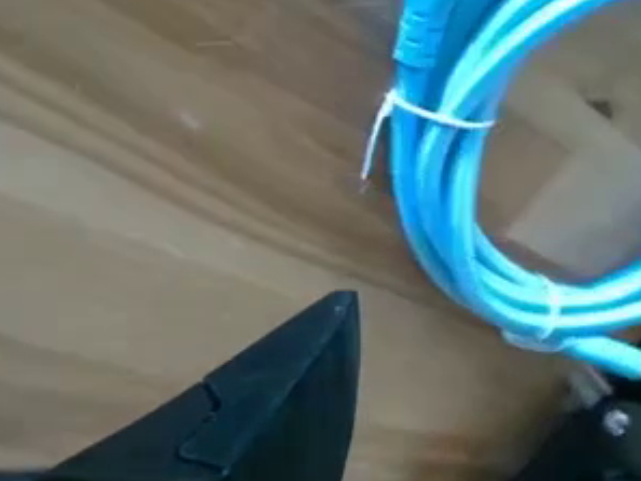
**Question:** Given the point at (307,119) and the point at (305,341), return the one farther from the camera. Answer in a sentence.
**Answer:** In this photo, of the point at (307,119) and the point at (305,341), the more distant one is the point at (307,119).

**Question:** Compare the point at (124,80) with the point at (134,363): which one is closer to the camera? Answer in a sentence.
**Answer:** Between the point at (124,80) and the point at (134,363), the one closer to the camera is the point at (124,80).

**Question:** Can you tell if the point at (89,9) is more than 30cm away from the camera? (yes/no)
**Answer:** No.

